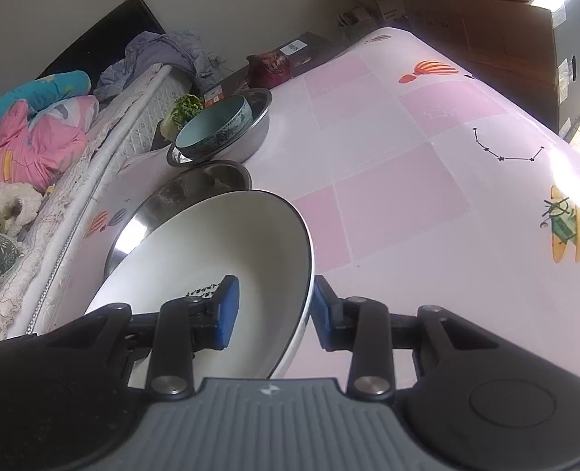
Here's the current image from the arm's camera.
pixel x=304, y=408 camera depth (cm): 5.4
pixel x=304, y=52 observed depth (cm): 78.6
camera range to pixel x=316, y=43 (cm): 79.5
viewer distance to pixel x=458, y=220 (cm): 23.3
